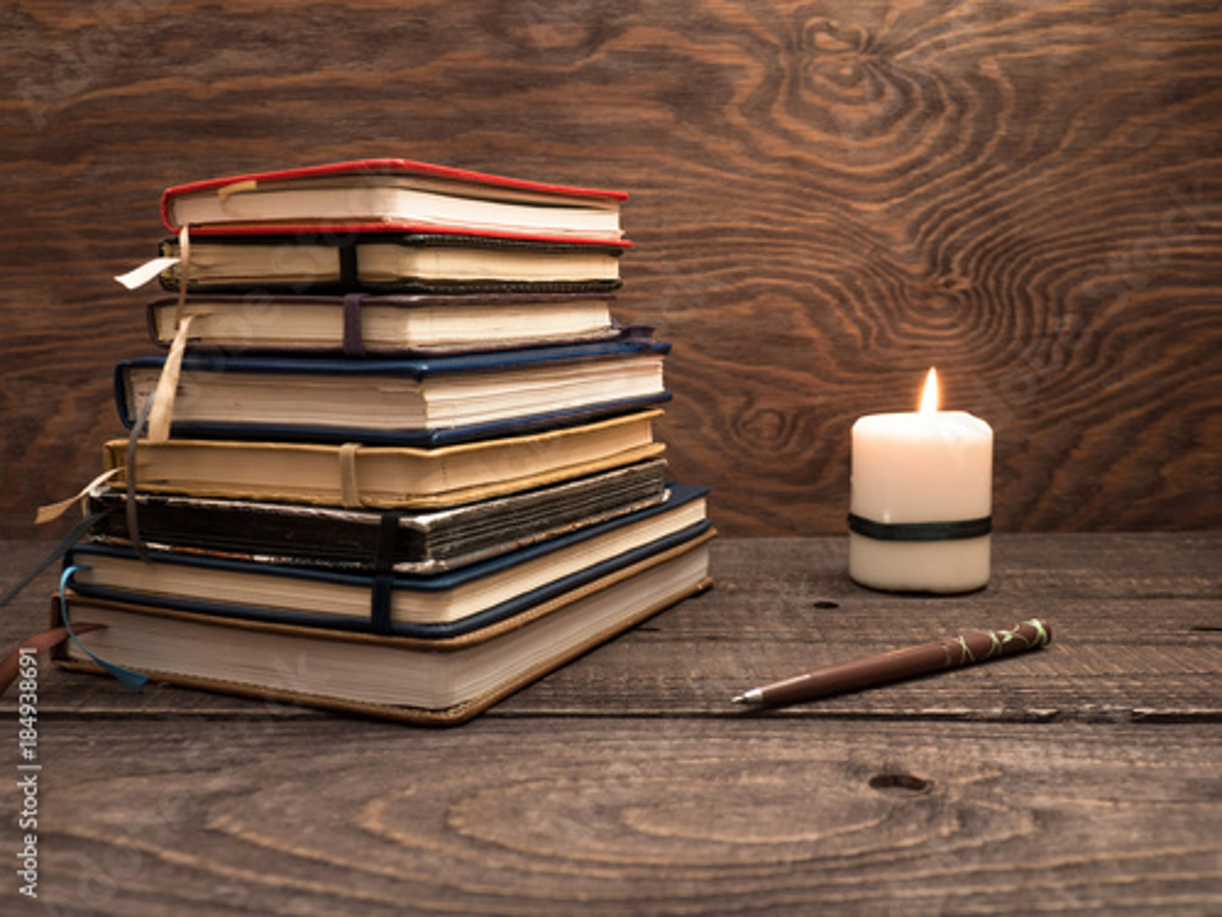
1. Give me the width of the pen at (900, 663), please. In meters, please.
0.011 m
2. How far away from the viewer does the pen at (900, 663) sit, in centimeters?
68.7 cm
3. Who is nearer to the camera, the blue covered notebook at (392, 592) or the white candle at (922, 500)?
the blue covered notebook
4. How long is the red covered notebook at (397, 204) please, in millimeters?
175 mm
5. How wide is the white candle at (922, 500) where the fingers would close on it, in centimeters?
6.6 cm
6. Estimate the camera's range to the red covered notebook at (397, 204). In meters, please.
0.651 m
